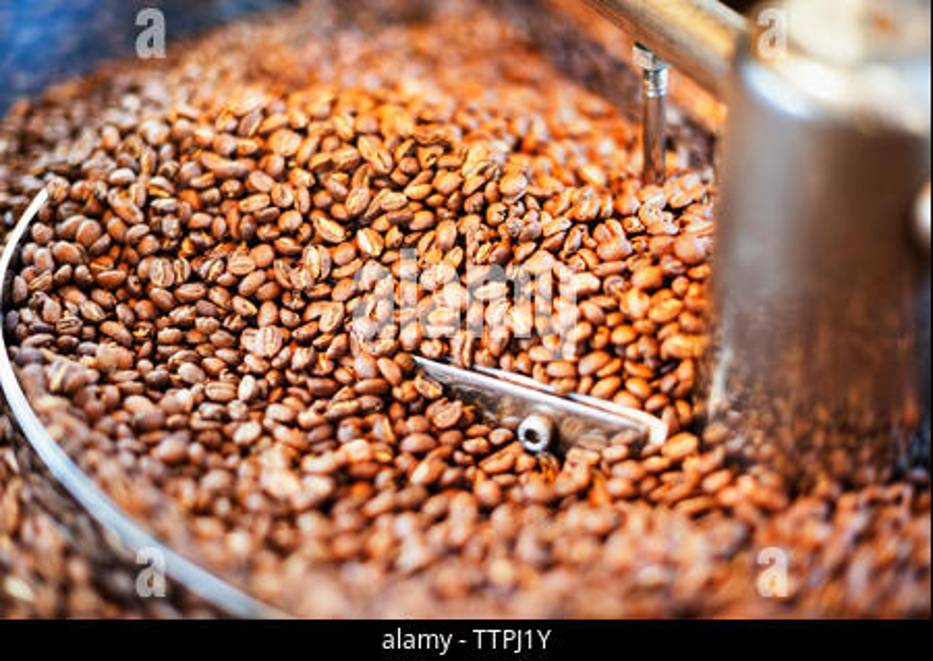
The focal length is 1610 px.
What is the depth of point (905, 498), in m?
0.50
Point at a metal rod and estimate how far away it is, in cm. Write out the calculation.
Pixel: (652, 115)
Edges: (649, 50), (656, 183)
Size in pixels = sqrt((656 - 649)^2 + (183 - 50)^2) = 133 px
Actual size ≈ 5.0 cm
Depth = focal length * actual size / size in pixels = 1610 * 5.0 / 133 = 60.5 cm
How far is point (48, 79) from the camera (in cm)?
72.0
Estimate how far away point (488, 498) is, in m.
0.53
